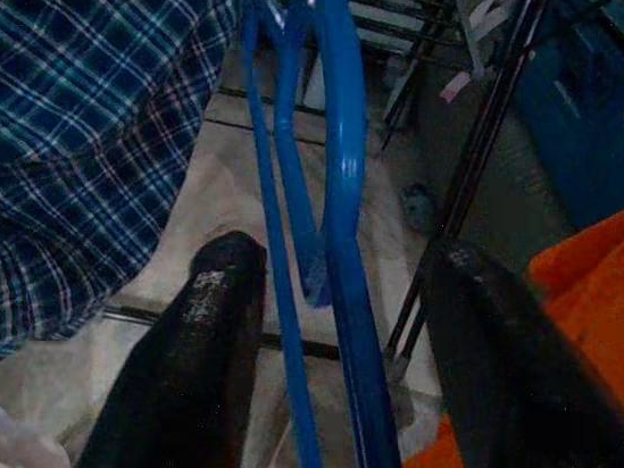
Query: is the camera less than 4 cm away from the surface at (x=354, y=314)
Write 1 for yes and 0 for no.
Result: 0
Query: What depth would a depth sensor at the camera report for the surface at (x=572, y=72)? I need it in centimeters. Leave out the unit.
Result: 57.7
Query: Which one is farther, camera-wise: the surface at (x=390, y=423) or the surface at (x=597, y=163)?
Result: surface at (x=597, y=163)
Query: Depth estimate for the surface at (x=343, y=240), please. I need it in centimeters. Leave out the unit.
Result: 11.1
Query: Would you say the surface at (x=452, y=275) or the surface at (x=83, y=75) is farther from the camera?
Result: surface at (x=83, y=75)
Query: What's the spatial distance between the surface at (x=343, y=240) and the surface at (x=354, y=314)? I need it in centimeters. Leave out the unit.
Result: 2.1
